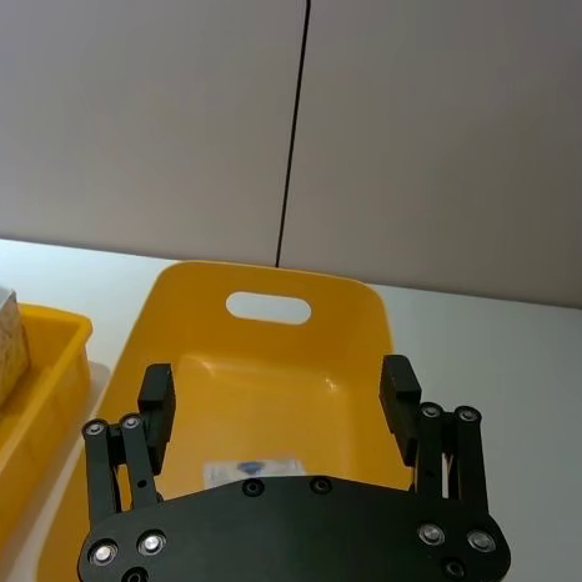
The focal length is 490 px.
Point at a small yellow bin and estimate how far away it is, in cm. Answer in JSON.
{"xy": [265, 390], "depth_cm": 49.3}
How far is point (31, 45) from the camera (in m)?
0.49
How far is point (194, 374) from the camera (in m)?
0.50
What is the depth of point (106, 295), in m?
0.58
